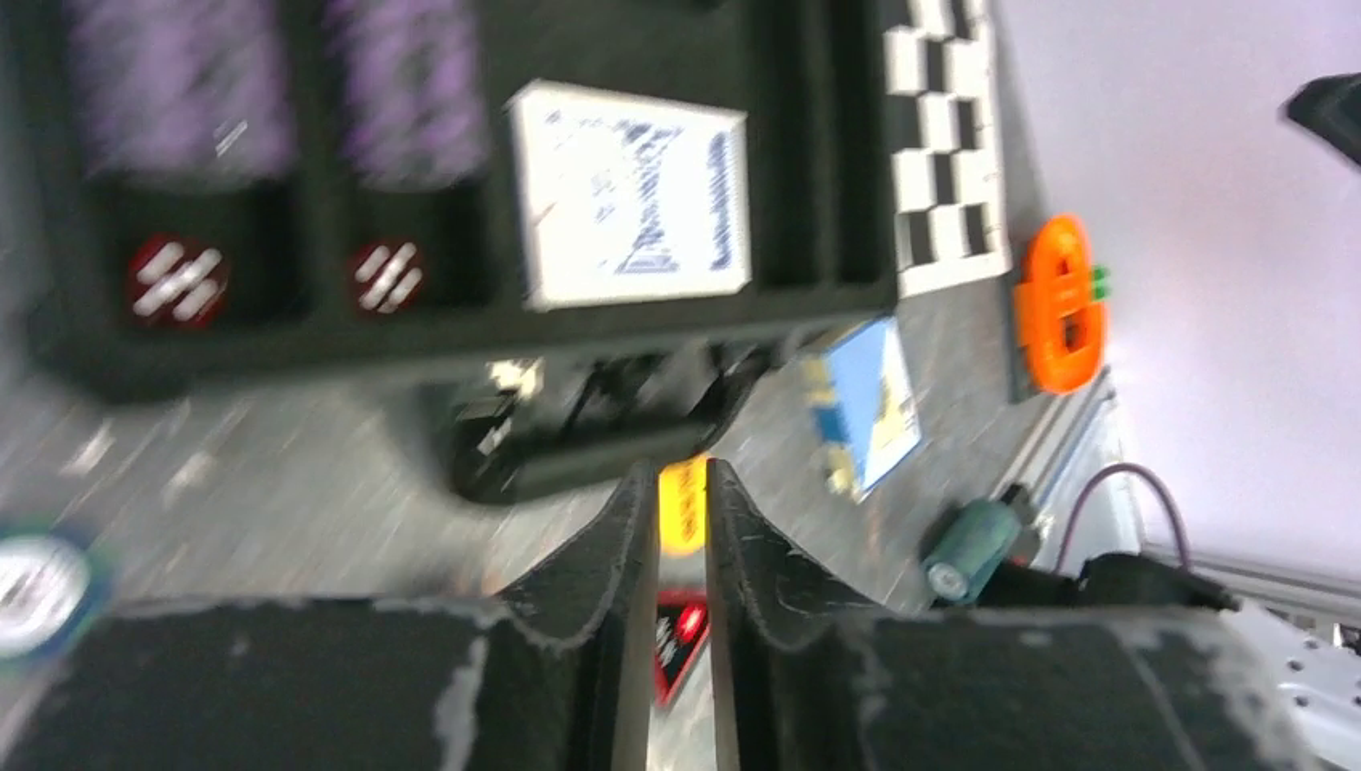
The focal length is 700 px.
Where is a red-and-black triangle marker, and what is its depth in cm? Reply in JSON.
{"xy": [682, 606], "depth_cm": 33.1}
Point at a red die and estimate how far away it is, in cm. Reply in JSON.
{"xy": [177, 269], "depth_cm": 17.0}
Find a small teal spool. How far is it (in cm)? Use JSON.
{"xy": [966, 558], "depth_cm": 46.1}
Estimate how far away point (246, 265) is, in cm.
18.2
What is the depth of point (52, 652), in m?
0.189
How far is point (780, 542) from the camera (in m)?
0.098
